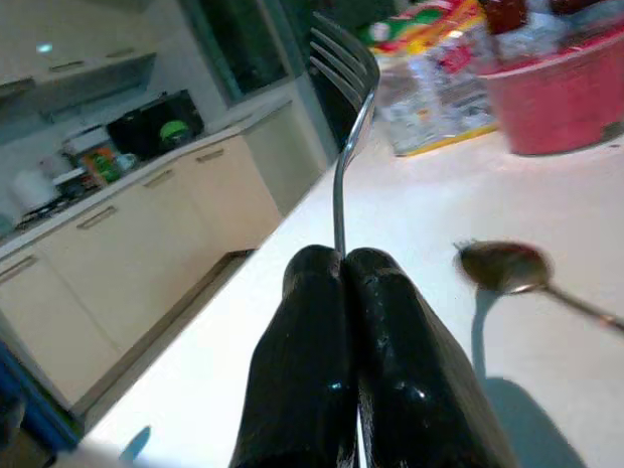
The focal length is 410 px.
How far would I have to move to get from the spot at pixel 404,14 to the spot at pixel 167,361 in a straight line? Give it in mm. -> Looks like 499 mm.
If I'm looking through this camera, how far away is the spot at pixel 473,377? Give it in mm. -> It's about 66 mm away.
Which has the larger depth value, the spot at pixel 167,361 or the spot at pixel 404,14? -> The spot at pixel 404,14, it's more distant.
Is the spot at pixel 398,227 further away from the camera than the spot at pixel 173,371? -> Yes
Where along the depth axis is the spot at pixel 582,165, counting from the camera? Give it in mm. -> I'd estimate 315 mm.
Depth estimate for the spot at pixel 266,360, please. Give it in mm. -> Looks like 65 mm.
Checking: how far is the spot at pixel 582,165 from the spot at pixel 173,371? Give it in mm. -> Somewhere around 344 mm.
